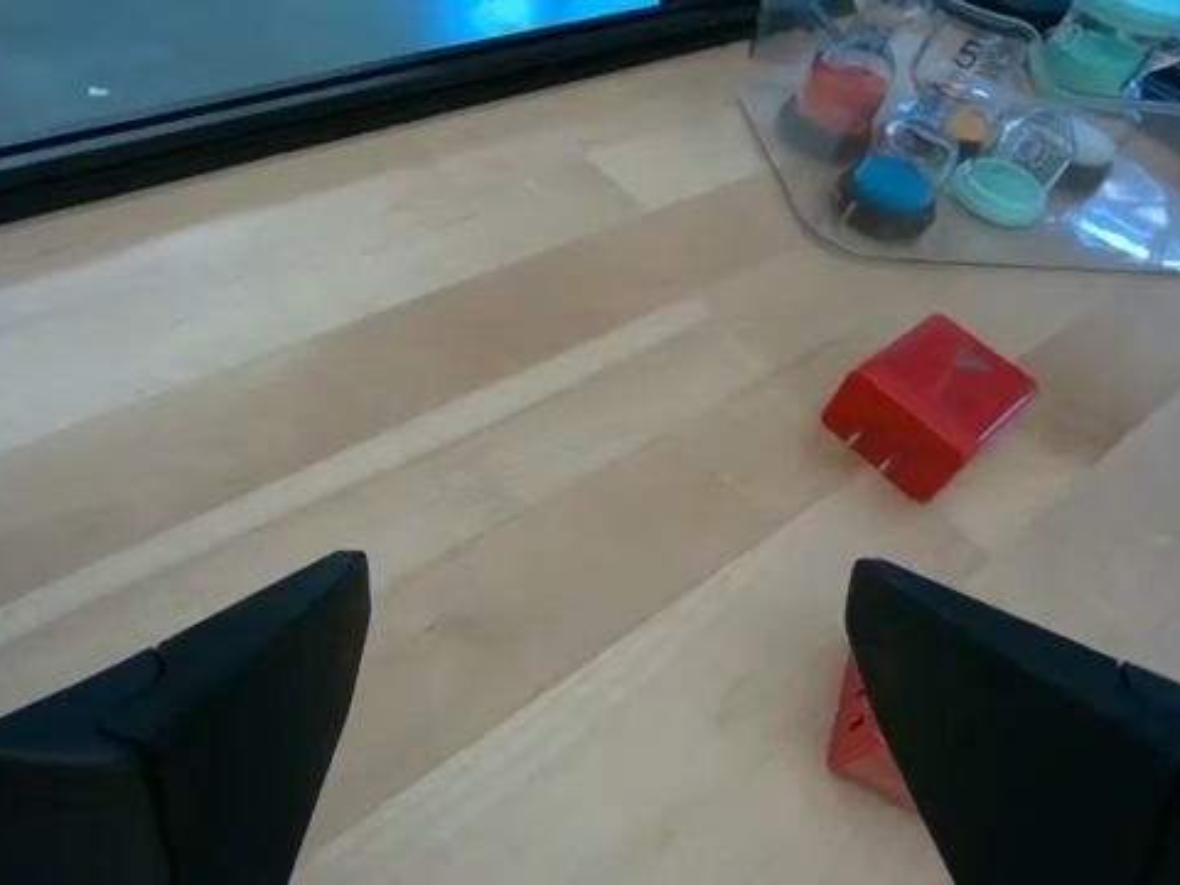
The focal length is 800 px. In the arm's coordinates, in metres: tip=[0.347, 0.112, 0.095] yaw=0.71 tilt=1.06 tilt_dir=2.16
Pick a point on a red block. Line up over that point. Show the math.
Red block: at (930, 397)
Going straight down, the gripper lands at: (487, 805)
Gap right in the image ≈ 0.137 m
Gap up in the image ≈ 0.125 m
Image right, in the arm's axes = (cos(yaw), sin(yaw)) = (cos(0.71), sin(0.71)) = (0.758, 0.652)
Image up, in the arm's axes = (-sin(yaw), cos(yaw)) = (-0.652, 0.758)
Move = gap right × image right + gap up × image up = 0.137 × (0.758, 0.652) + 0.125 × (-0.652, 0.758) = (0.022, 0.184) m
Goal = tip + move = (0.347, 0.112) + (0.022, 0.184) = (0.369, 0.296) m
Length of the move = √(0.022² + 0.184²) = 0.185 m
Lined up to begin with (within 0.02 m)? 0.185 ≥ 0.02, so no
